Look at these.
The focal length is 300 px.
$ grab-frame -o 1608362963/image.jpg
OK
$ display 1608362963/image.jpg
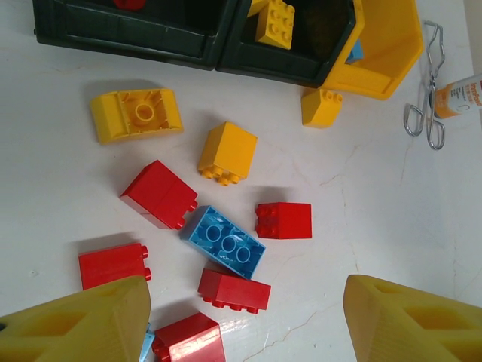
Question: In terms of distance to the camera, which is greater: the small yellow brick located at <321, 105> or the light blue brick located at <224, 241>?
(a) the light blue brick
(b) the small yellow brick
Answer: (b) the small yellow brick

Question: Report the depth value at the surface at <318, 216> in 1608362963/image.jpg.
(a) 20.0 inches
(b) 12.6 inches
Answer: (b) 12.6 inches

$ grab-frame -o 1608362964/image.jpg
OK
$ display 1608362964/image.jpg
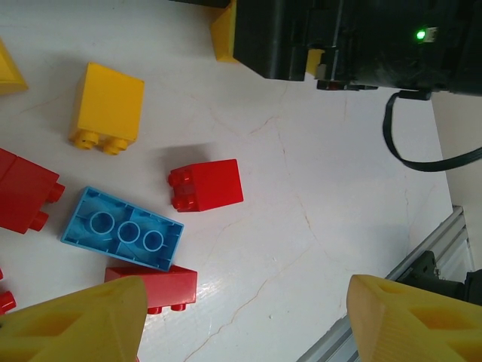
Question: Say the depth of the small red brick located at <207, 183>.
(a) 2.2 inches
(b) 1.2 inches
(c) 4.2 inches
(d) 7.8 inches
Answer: (d) 7.8 inches

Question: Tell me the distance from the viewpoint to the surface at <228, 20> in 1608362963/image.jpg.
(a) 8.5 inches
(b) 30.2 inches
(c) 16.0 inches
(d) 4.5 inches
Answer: (a) 8.5 inches

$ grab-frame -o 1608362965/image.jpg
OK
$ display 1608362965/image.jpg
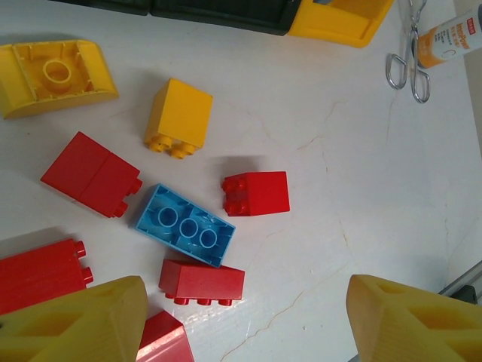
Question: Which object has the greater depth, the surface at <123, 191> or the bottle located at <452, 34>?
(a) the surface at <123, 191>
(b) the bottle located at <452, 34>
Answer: (b) the bottle located at <452, 34>

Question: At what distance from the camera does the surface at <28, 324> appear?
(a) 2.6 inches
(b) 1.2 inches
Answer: (a) 2.6 inches

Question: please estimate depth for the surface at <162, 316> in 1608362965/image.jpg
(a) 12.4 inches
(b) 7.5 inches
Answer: (b) 7.5 inches

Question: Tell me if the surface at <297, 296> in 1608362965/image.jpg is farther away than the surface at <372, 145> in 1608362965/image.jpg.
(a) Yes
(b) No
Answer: (b) No

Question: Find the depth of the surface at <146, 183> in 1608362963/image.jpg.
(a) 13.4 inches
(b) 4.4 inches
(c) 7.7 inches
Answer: (c) 7.7 inches

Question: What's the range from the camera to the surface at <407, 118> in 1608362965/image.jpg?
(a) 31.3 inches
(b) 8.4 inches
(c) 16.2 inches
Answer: (c) 16.2 inches

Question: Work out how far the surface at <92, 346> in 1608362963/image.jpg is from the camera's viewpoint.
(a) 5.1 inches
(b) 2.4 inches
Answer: (b) 2.4 inches

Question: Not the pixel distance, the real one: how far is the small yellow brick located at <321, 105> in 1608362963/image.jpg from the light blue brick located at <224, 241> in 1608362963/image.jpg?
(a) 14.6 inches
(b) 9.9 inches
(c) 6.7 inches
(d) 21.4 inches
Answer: (c) 6.7 inches

